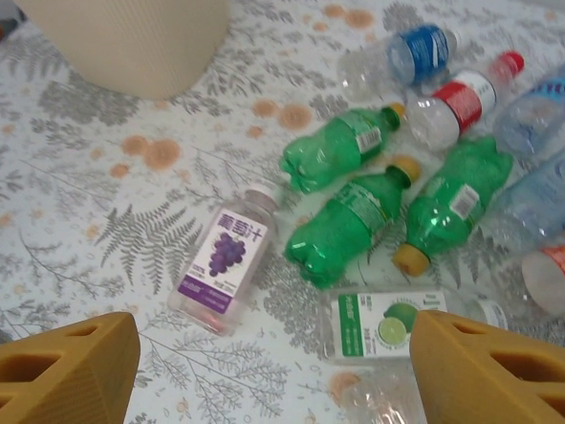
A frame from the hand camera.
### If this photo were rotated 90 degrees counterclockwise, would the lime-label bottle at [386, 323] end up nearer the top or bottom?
top

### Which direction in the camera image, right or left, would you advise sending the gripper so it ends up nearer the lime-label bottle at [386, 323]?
right

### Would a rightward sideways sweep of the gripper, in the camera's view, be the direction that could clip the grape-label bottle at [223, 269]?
no

